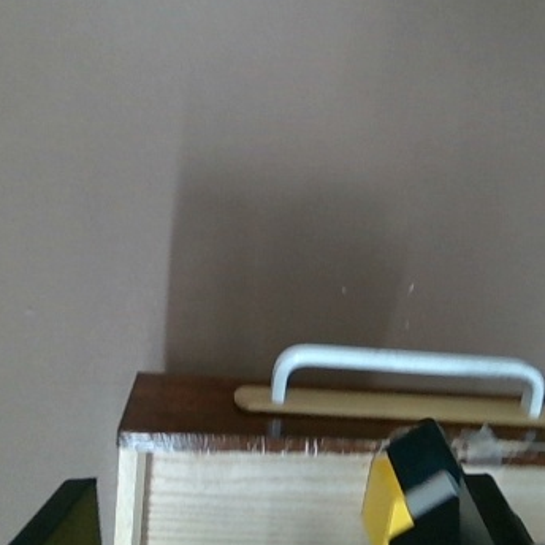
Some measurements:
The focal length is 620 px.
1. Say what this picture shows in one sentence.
A close view from a gripper shows a light wooden drawer or box with a dark brown edge and a pale metal handle, set against a plain greyish-brown surface.
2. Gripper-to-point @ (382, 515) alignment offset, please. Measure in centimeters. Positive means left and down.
[-4.3, 8.7]
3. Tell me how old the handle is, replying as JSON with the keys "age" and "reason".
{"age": null, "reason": "The photo doesn't show how old the handle is."}
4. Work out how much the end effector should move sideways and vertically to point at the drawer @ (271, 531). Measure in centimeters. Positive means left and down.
[2.0, 14.2]
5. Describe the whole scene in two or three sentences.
A plain greyish-brown surface with a soft shadow and a few small pale specks fills most of the view. At the bottom is a light wooden drawer or box with a dark brown edge, a tan strip and a pale, bar-shaped handle. Dark gripper fingers reach in from the lower edge, and the one on the right has yellow and grey parts.
